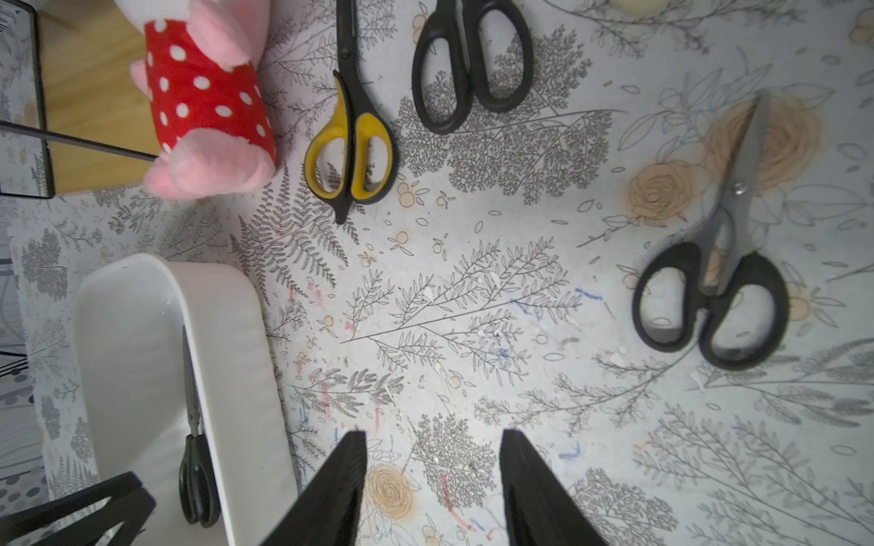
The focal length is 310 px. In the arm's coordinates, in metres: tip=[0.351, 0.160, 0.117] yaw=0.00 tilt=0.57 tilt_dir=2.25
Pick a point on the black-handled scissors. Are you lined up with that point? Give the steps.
Black-handled scissors: pixel (748, 268)
Going straight down, the gripper lands at: (497, 355)
Offset right in the image ≈ 0.115 m
Offset up in the image ≈ 0.052 m
Image right, in the arm's axes = (cos(yaw), sin(yaw)) = (cos(0.00), sin(0.00)) = (1.000, 0.000)
Image up, in the arm's axes = (-sin(yaw), cos(yaw)) = (0.000, 1.000)
Move = offset right × image right + offset up × image up = 0.115 × (1.000, 0.000) + 0.052 × (0.000, 1.000) = (0.115, 0.052) m
New position = tip + move = (0.351, 0.160) + (0.115, 0.052) = (0.466, 0.212) m
Length of the move = √(0.115² + 0.052²) = 0.126 m
Lined up (within 0.02 m)? 0.126 ≥ 0.02, so no
